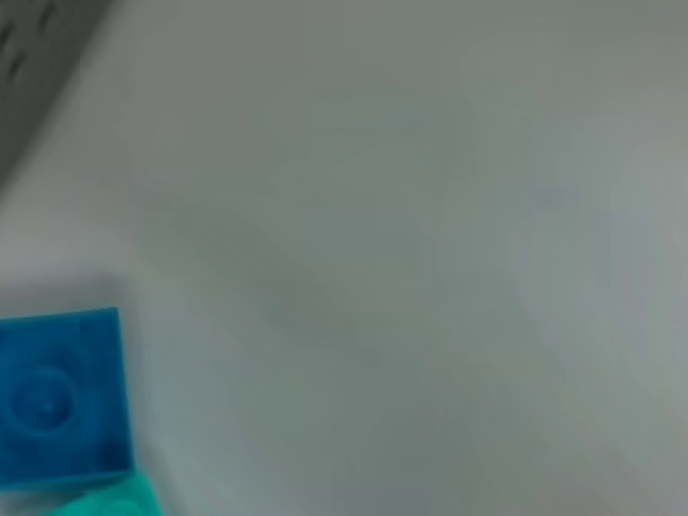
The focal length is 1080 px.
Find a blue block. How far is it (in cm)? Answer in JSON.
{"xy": [41, 410], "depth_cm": 20.2}
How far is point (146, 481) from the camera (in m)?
0.204
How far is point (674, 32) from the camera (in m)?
0.234
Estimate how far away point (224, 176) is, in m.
0.221
